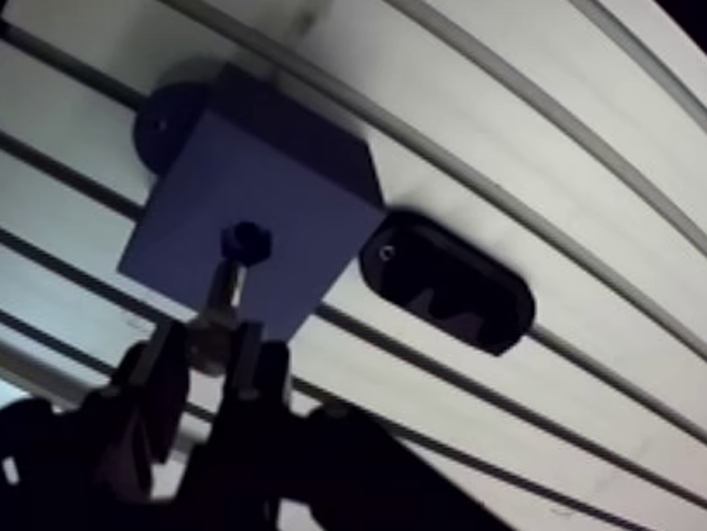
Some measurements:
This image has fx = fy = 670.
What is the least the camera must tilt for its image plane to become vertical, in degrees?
59
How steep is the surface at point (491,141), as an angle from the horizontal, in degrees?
0
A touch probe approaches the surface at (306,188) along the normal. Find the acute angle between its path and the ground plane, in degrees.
88
